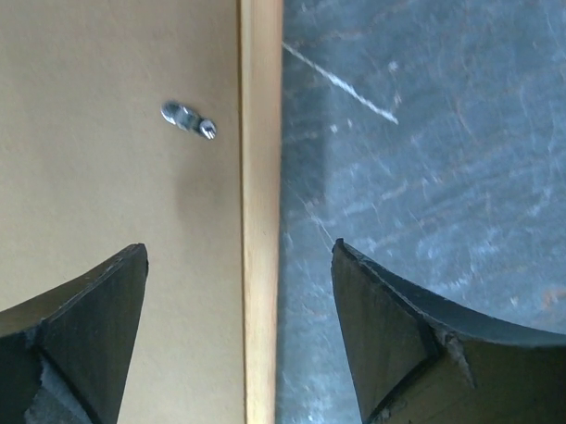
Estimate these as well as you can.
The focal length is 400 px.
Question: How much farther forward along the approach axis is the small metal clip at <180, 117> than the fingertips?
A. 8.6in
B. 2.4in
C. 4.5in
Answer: B

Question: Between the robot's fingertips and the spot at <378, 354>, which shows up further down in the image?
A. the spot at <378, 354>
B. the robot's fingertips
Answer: A

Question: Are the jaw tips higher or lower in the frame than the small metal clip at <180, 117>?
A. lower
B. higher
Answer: A

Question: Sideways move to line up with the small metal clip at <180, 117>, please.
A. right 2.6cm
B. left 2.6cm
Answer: B

